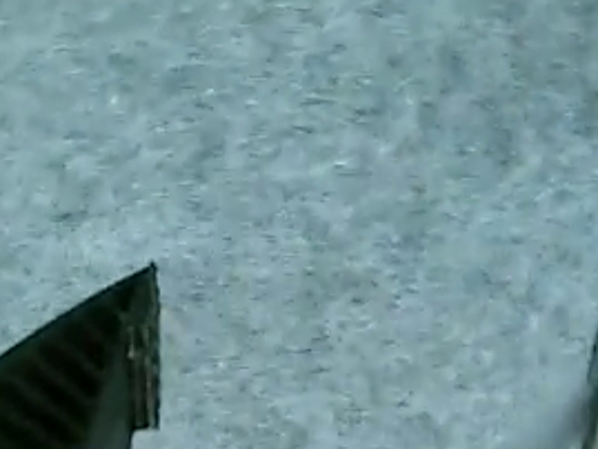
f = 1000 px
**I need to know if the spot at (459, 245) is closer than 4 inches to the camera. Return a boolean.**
false

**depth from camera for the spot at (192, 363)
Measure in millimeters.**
210 millimeters

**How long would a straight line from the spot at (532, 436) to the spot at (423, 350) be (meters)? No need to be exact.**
0.03 meters

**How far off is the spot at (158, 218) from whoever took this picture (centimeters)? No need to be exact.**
19 centimeters

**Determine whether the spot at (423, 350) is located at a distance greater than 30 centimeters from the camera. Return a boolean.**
false

